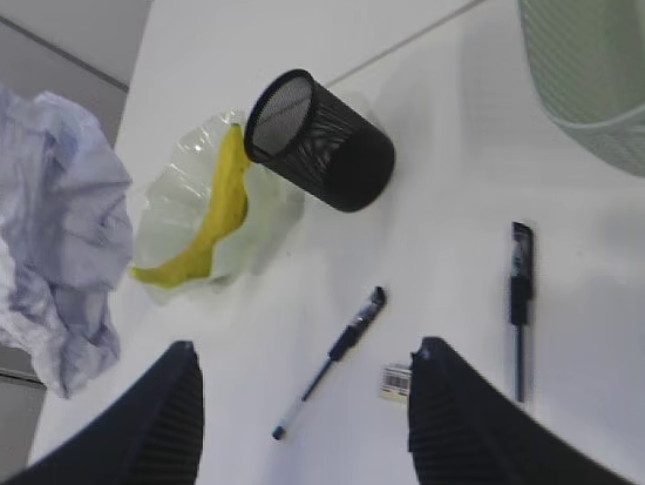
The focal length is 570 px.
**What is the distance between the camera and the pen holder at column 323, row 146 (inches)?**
about 17.5 inches

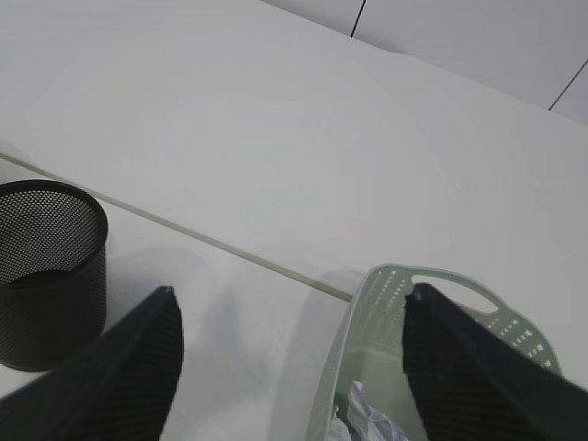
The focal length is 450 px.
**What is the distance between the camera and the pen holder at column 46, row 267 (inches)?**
about 13.8 inches

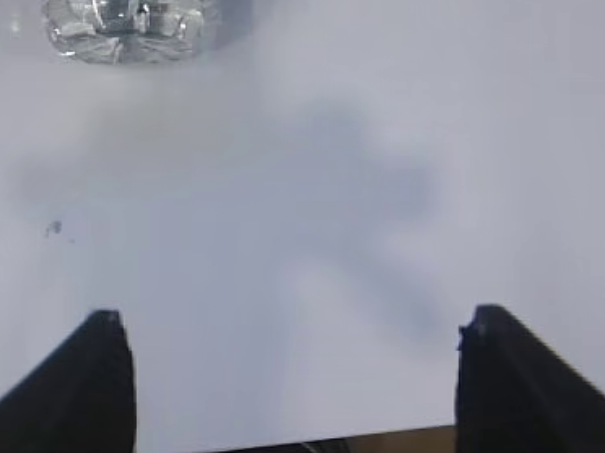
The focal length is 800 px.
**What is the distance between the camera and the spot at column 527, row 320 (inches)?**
about 12.5 inches

